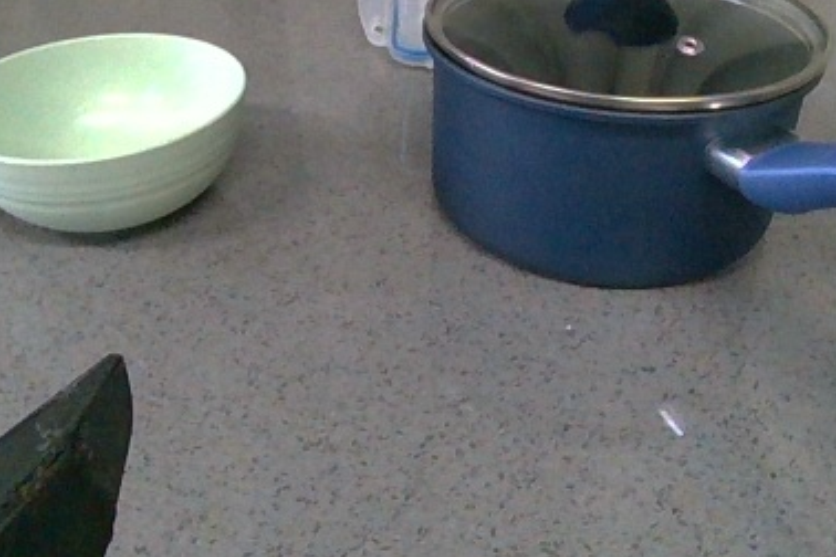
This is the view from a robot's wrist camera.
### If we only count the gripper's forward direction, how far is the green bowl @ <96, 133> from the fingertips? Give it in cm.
32.5 cm

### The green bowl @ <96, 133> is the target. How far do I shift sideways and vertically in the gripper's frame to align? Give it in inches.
6.5 in to the left and 5.3 in down

